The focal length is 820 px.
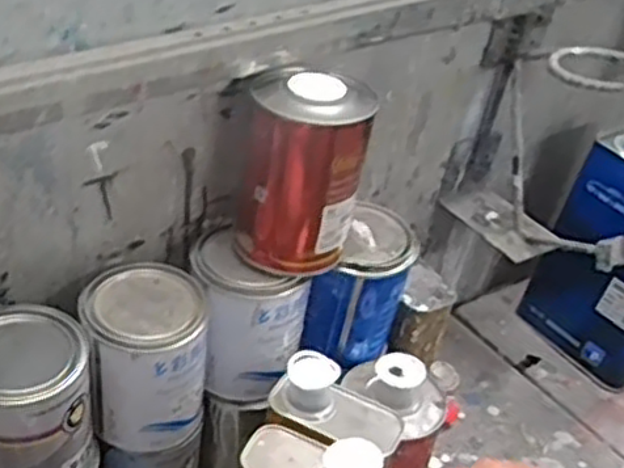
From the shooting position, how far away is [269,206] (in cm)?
70.2

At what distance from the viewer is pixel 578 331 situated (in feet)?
3.555

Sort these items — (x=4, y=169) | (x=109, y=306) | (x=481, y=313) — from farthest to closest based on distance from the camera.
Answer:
1. (x=481, y=313)
2. (x=109, y=306)
3. (x=4, y=169)

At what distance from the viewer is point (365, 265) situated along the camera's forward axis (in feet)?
2.472

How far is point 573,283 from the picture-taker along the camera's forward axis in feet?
3.662

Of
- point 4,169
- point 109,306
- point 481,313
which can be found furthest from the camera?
point 481,313

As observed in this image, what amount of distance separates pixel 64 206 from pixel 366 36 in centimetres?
28.7

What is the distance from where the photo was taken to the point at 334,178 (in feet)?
2.245

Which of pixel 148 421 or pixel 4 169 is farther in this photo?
pixel 148 421

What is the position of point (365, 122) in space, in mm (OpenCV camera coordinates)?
(38, -83, 659)

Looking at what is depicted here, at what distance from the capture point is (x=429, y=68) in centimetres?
84.4

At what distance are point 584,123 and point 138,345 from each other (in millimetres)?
696

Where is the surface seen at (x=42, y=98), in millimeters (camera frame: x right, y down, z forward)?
(-181, -91, 545)

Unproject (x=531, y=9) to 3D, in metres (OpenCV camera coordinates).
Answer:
(0.206, -0.211, 0.869)

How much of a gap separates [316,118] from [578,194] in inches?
19.51

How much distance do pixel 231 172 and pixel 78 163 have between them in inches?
5.98

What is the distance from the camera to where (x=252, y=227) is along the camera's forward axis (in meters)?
0.722

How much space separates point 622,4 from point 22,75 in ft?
2.181

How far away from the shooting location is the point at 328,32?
69.0cm

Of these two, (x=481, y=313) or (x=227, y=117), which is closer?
(x=227, y=117)

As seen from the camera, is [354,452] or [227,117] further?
[227,117]

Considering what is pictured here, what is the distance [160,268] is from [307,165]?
6.11 inches

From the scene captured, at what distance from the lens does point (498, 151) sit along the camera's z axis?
99.2cm
